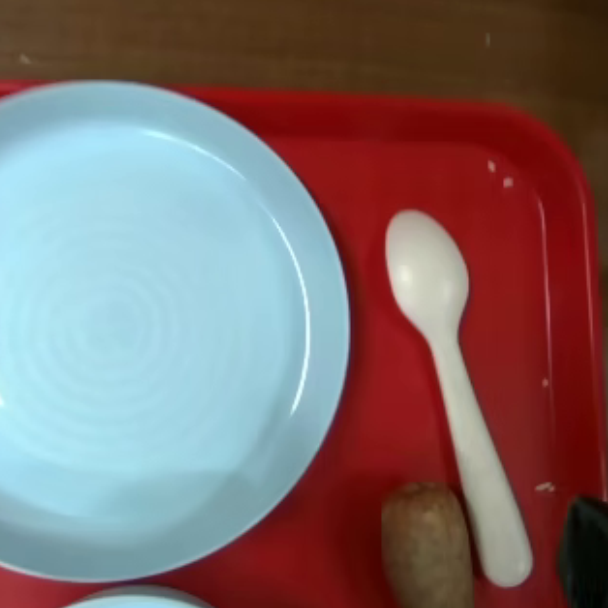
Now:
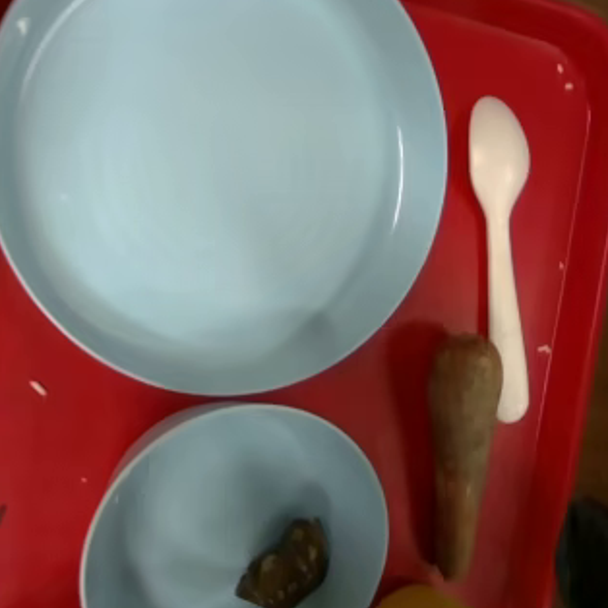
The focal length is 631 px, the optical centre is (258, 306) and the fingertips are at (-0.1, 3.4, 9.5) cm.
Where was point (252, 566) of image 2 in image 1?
out of view
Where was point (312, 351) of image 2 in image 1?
[224, 519]
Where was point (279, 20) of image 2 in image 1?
[154, 184]
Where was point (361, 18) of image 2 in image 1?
[234, 168]
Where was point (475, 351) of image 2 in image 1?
[419, 504]
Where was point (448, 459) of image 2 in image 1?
out of view
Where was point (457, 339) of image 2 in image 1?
[405, 489]
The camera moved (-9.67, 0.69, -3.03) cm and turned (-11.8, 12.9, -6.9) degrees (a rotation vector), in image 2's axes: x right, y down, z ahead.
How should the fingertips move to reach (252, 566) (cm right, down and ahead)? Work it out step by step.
Match in image 1: out of view, so can't triangulate
Depth ≈ 26.9 cm
Right of the camera = (x − centre x) × depth ÷ focal length = (252 − 258) × 26.9 ÷ 631 = -0.3 cm
Down from the camera = (y − centre y) × depth ÷ focal length = (566 − 306) × 26.9 ÷ 631 = 11.1 cm
From the fingertips = (right, down, depth) − fingertips = (-0.3, 11.1, 26.9) − (-0.1, 3.4, 9.5) = (-0.2, 7.7, 17.4) cm
Would the fingertips close on that exact spot? no
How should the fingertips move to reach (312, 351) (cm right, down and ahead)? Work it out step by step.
Match in image 1: (224, 519)
Lens distortion: small
With the camera's turn undone = (224, 519) rotated by (11.8, -12.9, 6.9) degrees = (64, 373)
Disparity in x = 64 − 312 = -248 px
Pixels from centre = 64 − 258 = -194 px
Depth = (focal length × move right − pixels from centre × move ahead) ÷ disparity = (631 × (-9.67) − (-194) × (-3.03)) ÷ (-248) = (-6101.77 − 587.82) ÷ (-248) = -6689.59 ÷ (-248) = 27.0 cm
Right of the camera = (x − centre x) × depth ÷ focal length = (312 − 258) × 27.0 ÷ 631 = 2.3 cm
Down from the camera = (y − centre y) × depth ÷ focal length = (351 − 306) × 27.0 ÷ 631 = 1.9 cm
From the fingertips = (right, down, depth) − fingertips = (2.3, 1.9, 27.0) − (-0.1, 3.4, 9.5) = (2.4, -1.5, 17.5) cm
Would the fingertips close on that exact spot? no
